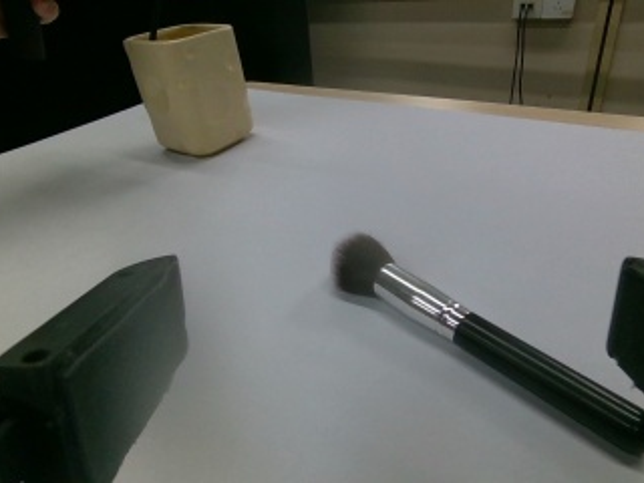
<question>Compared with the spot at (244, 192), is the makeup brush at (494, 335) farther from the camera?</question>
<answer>no</answer>
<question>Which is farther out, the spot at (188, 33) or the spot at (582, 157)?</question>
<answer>spot at (188, 33)</answer>
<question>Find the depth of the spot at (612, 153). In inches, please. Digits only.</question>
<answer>13.2</answer>
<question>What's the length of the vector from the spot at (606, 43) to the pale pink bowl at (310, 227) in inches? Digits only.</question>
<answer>no pale pink bowl in this image</answer>
